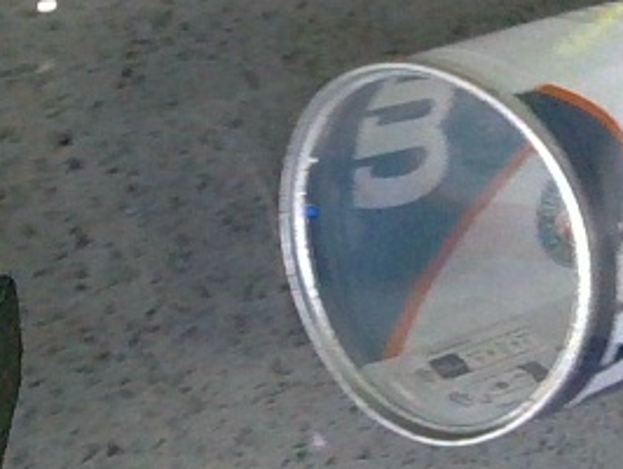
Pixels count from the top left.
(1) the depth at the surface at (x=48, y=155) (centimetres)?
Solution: Roughly 17.2 cm.
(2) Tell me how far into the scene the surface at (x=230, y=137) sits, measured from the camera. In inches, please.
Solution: Roughly 7.9 in.
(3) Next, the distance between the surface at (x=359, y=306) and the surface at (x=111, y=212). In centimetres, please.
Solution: Roughly 6.5 cm.
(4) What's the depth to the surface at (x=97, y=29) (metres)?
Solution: Roughly 0.179 m.
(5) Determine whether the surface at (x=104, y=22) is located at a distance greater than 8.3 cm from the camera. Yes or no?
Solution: Yes.
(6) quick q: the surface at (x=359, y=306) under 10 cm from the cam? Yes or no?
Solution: No.
